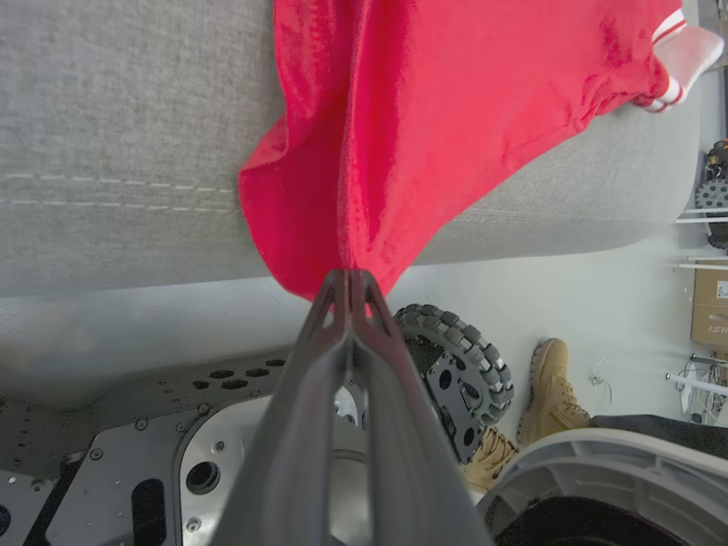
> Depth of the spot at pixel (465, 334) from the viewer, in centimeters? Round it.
49 cm.
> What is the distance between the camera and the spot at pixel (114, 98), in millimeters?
91 mm.
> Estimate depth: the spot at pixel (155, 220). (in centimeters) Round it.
11 cm.
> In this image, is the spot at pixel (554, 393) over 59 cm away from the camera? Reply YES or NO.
YES.
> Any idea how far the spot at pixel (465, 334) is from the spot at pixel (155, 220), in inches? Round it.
17 in.
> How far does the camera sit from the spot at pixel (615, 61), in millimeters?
220 mm.
